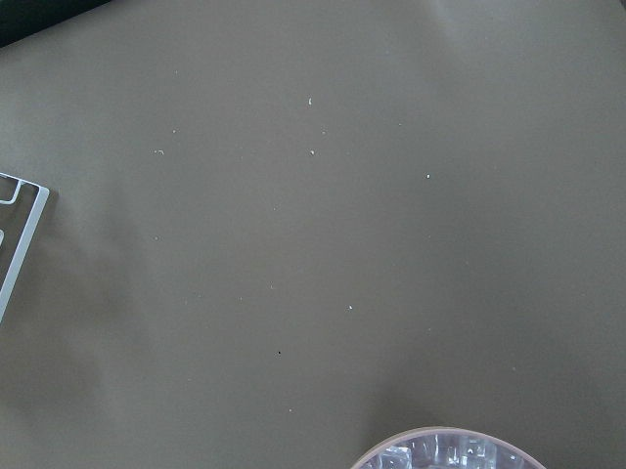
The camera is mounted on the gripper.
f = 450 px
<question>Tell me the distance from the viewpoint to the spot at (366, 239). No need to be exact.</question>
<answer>I'd say 18 in.</answer>
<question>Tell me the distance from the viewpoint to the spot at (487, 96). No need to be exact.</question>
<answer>I'd say 18 in.</answer>
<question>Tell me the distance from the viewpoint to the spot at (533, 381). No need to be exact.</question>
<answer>I'd say 16 in.</answer>
